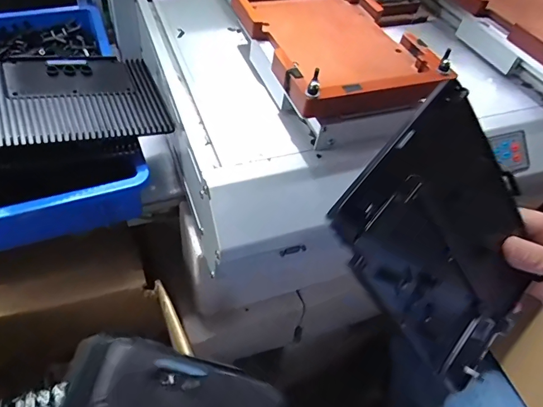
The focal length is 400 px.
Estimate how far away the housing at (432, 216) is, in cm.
27.4
